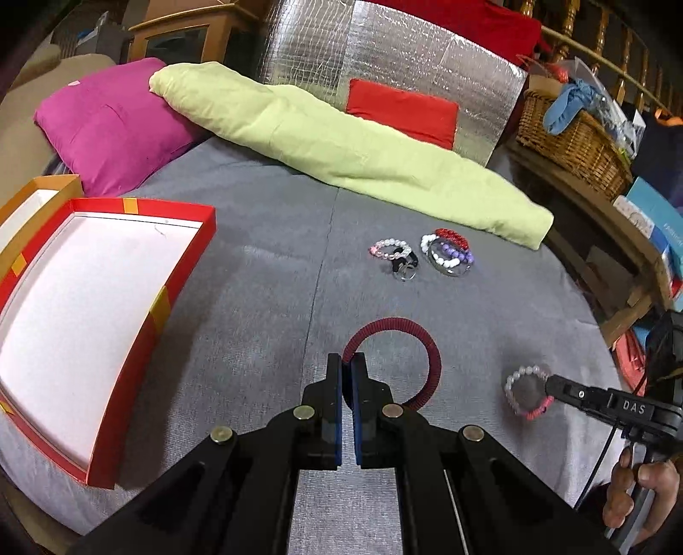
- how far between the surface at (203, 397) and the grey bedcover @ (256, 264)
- 13.7 cm
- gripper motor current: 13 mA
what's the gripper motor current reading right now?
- the gripper motor current reads 13 mA.
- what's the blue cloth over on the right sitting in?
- a wicker basket
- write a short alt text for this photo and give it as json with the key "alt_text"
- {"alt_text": "a black gripper at a dark red ring on a grey cover, with beaded bracelets, cushions and a red-edged box around it"}
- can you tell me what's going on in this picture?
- a black two-fingered gripper is positioned at a dark red ring over a grey-covered surface with some beaded bracelets, cushions and open boxes on it.
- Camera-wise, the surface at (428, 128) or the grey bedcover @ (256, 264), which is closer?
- the grey bedcover @ (256, 264)
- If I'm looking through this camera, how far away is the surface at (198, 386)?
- 14.7 cm
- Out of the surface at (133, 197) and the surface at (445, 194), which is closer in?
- the surface at (133, 197)
